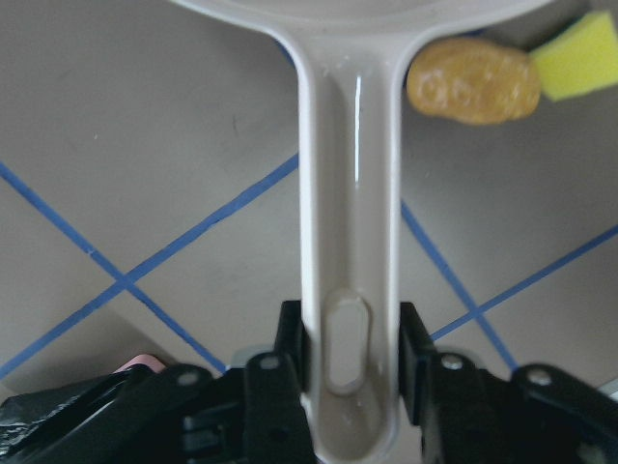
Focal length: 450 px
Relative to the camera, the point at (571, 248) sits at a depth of 42.6 centimeters.
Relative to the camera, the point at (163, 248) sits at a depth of 38.1 centimeters.
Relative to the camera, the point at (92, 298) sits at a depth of 39.0 centimeters.
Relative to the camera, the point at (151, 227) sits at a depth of 37.3 centimeters.
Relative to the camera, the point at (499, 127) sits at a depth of 37.4 centimeters.
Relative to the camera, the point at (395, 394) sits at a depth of 14.4 centimeters.
